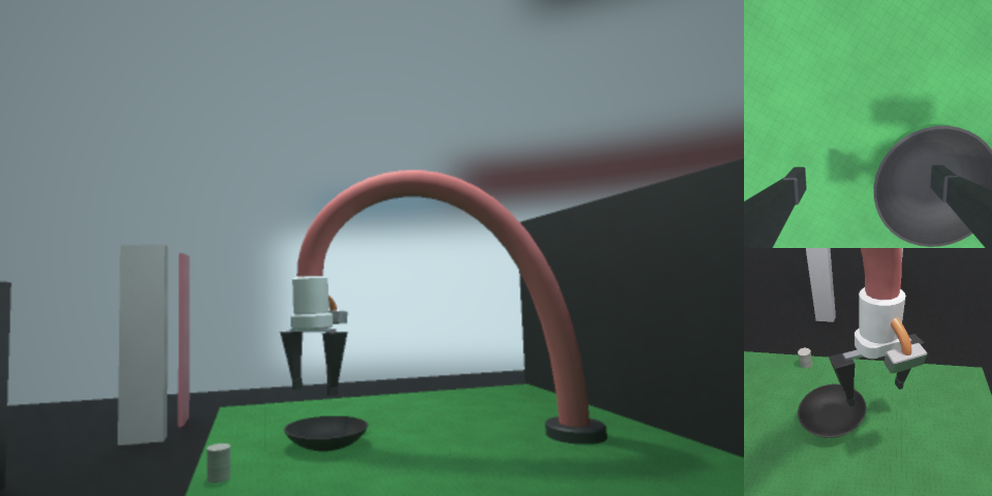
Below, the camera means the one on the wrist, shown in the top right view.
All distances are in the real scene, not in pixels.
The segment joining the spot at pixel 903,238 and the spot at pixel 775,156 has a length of 16.4 centimetres.
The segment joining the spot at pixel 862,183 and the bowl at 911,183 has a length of 5.8 centimetres.
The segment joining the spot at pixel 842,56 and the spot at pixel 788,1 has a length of 7.4 centimetres.
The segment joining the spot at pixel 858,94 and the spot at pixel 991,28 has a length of 15.6 centimetres.
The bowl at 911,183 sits 19.0 centimetres from the camera.
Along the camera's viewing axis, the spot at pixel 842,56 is 16.6 centimetres out.
